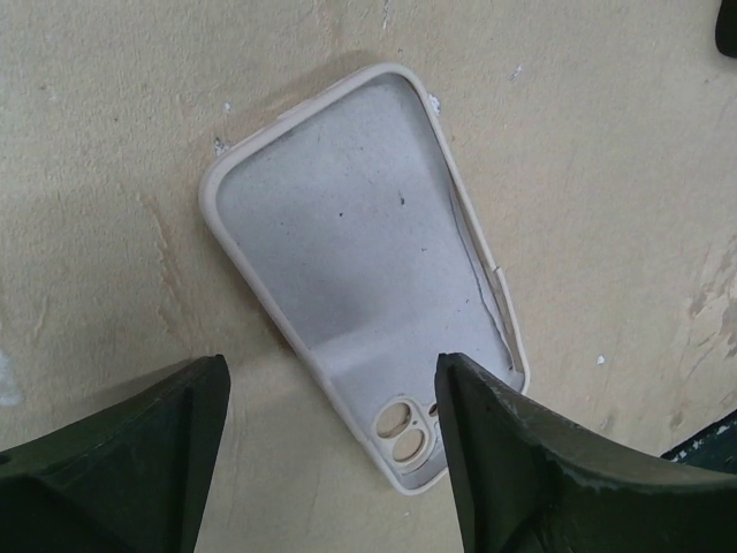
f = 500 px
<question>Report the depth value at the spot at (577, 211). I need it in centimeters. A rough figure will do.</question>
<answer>Approximately 21 cm.</answer>
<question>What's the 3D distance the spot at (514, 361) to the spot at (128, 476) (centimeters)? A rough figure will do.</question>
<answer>About 17 cm.</answer>
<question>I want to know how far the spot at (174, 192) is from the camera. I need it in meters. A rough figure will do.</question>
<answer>Somewhere near 0.13 m.</answer>
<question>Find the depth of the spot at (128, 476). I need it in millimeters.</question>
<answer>Looks like 85 mm.</answer>
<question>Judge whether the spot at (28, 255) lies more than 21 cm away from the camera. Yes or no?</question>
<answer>No</answer>
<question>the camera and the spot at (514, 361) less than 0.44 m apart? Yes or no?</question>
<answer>Yes</answer>
